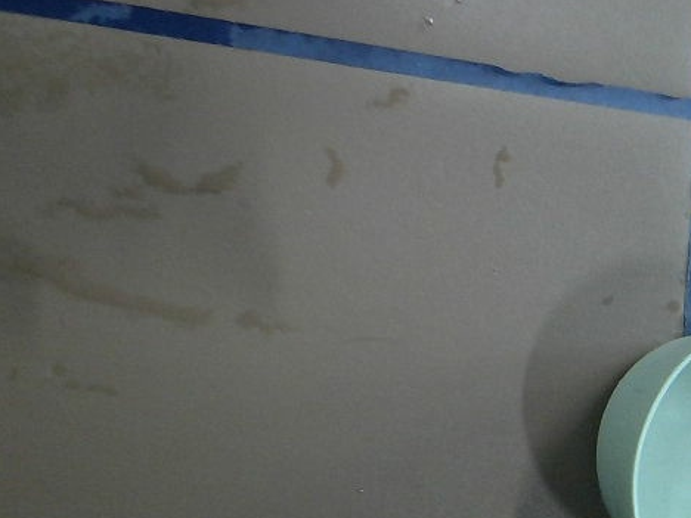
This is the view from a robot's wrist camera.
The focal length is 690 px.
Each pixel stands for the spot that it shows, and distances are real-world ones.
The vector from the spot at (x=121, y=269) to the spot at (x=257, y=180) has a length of 6.0 centimeters.
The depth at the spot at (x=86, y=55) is 25.1 centimeters.
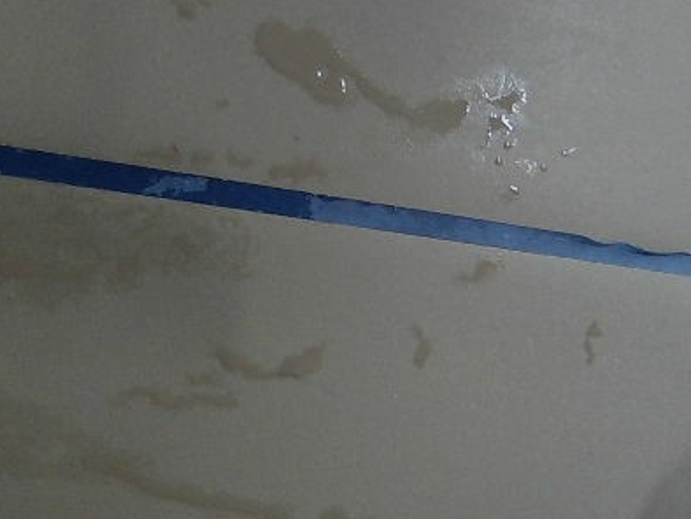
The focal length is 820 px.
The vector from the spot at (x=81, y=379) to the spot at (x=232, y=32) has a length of 13.4 centimeters.
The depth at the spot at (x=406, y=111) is 31.4 centimeters.
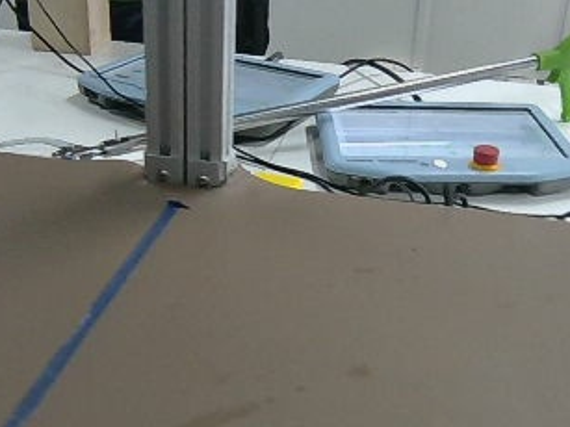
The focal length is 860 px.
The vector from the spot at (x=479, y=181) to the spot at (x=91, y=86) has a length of 52.1 centimeters.
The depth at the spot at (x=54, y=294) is 54.3 centimeters.
